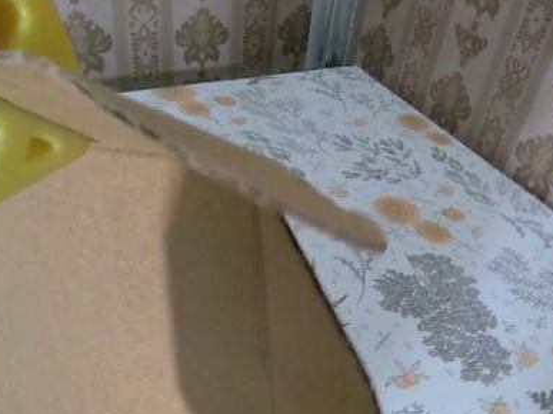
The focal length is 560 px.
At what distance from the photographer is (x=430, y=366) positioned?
35.8 cm

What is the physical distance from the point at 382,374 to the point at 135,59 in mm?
495

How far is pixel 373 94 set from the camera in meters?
0.687

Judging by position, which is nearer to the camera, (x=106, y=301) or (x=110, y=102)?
(x=110, y=102)

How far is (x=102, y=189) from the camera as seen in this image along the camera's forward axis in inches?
5.25

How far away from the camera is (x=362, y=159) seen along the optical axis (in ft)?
1.843

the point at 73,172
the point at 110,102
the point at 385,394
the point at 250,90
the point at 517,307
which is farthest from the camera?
the point at 250,90

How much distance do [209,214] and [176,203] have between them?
0.41 inches

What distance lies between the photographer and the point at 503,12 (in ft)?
1.829

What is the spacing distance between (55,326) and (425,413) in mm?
240

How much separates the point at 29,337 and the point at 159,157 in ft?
0.356

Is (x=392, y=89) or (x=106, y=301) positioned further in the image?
(x=392, y=89)

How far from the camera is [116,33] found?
662mm

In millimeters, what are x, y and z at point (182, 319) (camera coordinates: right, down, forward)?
(-20, 24, 121)

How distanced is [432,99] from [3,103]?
2.058ft

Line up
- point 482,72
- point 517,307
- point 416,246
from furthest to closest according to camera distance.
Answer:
1. point 482,72
2. point 416,246
3. point 517,307

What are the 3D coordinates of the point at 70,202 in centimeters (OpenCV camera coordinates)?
(-5.0, -0.1, 14.6)

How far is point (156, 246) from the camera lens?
12.2 centimetres

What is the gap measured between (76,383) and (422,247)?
1.117 feet

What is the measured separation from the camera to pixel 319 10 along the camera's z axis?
2.504 ft

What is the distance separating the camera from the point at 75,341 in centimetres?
16.4

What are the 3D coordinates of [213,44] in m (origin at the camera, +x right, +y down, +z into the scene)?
(-0.075, -0.199, 0.726)
